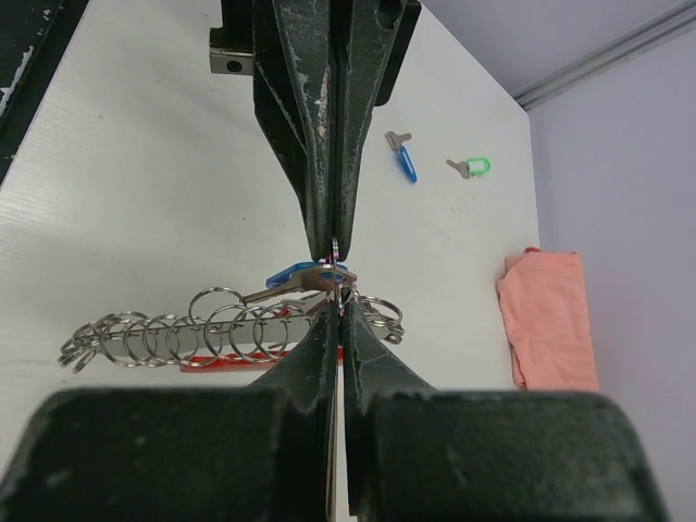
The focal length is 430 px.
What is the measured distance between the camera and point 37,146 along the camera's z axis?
264 mm

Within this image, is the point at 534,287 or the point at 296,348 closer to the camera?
the point at 296,348

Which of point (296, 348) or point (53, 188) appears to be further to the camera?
point (53, 188)

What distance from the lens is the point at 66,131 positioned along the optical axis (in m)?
0.277

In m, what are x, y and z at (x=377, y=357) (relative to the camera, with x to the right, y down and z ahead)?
(0.007, 0.021, 0.095)

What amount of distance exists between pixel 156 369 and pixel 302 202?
0.187 metres

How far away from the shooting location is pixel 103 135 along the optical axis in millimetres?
292

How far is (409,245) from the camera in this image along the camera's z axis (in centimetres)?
48.8

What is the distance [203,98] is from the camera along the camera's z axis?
35.1cm

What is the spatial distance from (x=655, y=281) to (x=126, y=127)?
68.2 cm

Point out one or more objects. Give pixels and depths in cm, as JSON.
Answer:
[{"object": "blue-headed key", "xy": [310, 276], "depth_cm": 14.9}]

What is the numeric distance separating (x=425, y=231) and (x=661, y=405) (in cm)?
39.3

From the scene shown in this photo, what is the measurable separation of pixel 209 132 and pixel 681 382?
2.095 ft

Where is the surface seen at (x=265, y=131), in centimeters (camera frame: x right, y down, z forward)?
(-3.3, -5.3, 17.2)

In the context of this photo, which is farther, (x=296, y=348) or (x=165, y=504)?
(x=296, y=348)

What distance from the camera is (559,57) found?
2.572ft

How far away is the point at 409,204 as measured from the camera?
1.657ft

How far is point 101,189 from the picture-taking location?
28.3 cm
